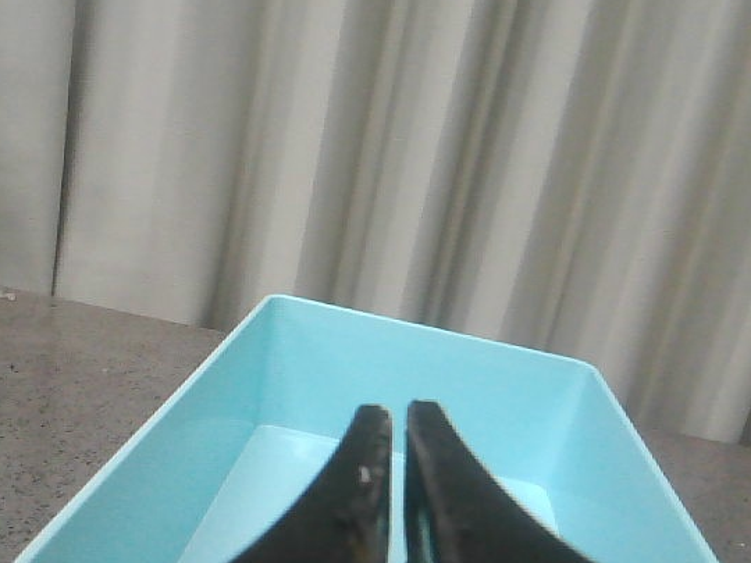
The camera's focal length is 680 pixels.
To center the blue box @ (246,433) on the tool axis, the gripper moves 10 cm to the left and 19 cm down.
